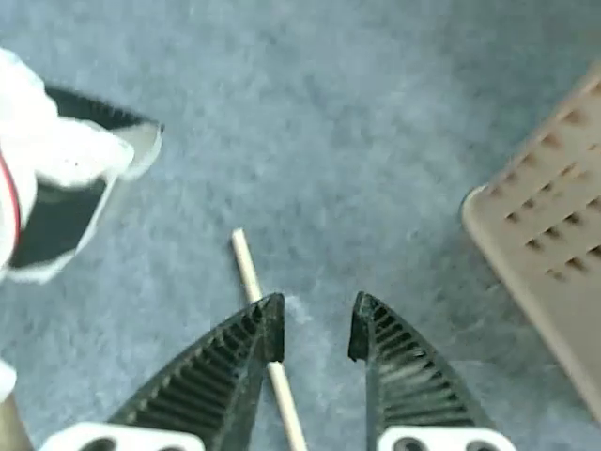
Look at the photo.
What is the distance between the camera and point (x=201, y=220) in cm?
22.7 centimeters.

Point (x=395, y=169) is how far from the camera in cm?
25.3 centimeters.

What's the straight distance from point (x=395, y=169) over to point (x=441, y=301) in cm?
8.2 centimeters.

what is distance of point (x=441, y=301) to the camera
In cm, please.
22.1 centimeters.

